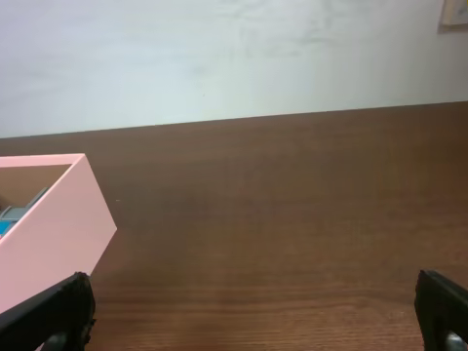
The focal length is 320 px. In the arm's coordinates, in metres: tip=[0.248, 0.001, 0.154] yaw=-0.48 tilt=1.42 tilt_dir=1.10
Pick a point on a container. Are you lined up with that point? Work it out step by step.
Container: at (39, 229)
Spot straight below the gripper: below the picture
Gap right in the picture: about -0.173 m
Gap up in the picture: about 0.125 m
Picture right, in the arm's axes = (cos(yaw), sin(yaw)) = (cos(-0.48), sin(-0.48)) = (0.887, -0.462)
Picture up, in the arm's axes = (-sin(yaw), cos(yaw)) = (0.462, 0.887)
Move = gap right * picture right + gap up * picture up = -0.173 * (0.887, -0.462) + 0.125 * (0.462, 0.887) = (-0.096, 0.191) m
New position = tip + move = (0.248, 0.001) + (-0.096, 0.191) = (0.152, 0.192) m
Distance to move = sqrt((-0.096)^2 + 0.191^2) = 0.214 m
Lined up (within 0.02 m)? 0.214 >= 0.02, so no
